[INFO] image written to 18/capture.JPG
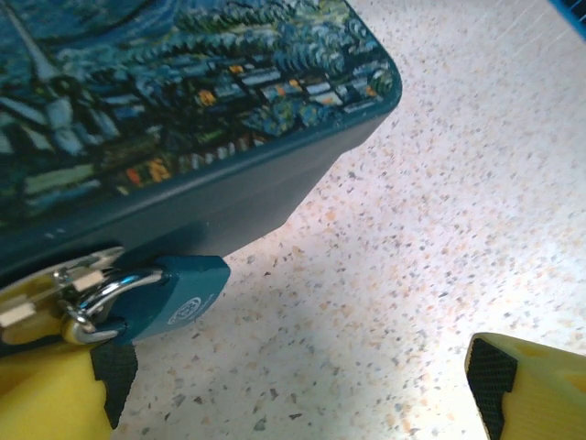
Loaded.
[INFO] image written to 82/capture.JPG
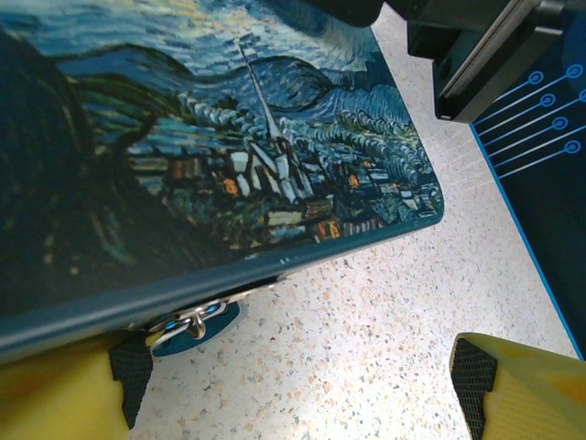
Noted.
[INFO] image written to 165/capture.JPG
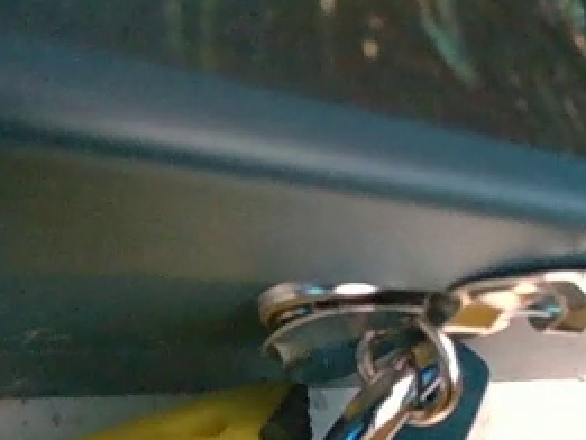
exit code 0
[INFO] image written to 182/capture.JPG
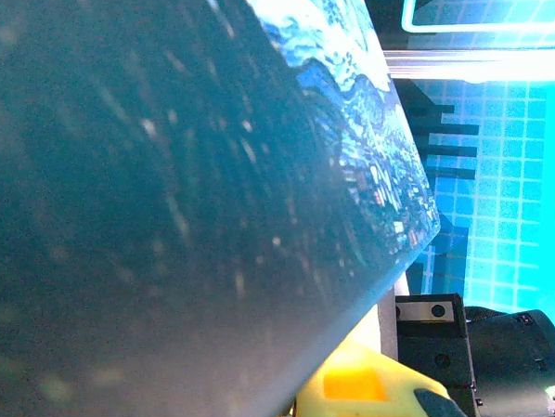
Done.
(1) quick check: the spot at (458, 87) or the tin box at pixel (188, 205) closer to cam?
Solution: tin box at pixel (188, 205)
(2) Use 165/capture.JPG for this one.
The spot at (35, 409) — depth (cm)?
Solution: 10
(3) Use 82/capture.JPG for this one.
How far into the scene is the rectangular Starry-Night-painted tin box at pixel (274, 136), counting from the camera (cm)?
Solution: 6
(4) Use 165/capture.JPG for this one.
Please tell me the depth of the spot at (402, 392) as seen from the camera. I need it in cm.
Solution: 8
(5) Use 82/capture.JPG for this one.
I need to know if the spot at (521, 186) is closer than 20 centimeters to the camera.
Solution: No
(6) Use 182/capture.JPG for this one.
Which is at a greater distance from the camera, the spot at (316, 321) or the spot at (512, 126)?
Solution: spot at (512, 126)
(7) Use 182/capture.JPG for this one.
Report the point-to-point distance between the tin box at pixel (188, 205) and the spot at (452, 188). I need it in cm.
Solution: 70
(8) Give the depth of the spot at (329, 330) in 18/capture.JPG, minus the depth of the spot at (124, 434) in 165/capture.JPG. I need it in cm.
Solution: 5
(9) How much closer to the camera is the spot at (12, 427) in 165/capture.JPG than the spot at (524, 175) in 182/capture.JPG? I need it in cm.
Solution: 54
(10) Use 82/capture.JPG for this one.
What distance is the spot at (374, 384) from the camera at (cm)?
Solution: 17
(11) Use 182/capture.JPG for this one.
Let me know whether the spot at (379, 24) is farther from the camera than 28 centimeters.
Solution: Yes
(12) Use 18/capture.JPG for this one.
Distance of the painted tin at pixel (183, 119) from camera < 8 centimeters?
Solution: Yes
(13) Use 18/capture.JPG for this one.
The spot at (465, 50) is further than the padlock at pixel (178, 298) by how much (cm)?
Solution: 18
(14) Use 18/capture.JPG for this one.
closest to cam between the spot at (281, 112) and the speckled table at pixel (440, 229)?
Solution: spot at (281, 112)
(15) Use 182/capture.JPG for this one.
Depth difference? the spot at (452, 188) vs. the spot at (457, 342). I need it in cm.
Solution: 51
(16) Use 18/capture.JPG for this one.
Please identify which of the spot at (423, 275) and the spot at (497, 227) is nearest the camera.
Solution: spot at (423, 275)
